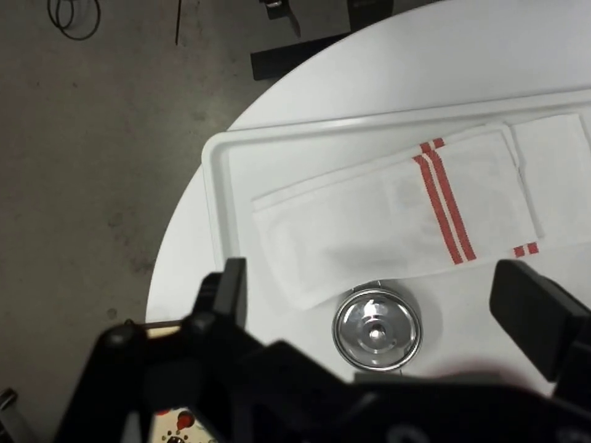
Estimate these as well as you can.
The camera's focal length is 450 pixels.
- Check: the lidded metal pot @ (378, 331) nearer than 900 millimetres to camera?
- Yes.
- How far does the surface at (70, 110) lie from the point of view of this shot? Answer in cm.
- 136.5 centimetres.
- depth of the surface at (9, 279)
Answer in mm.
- 1476 millimetres.
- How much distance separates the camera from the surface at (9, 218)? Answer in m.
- 1.447 metres.
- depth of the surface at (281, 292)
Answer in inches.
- 22.2 inches.
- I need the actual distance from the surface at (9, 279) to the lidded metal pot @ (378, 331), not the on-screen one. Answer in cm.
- 142.4 centimetres.
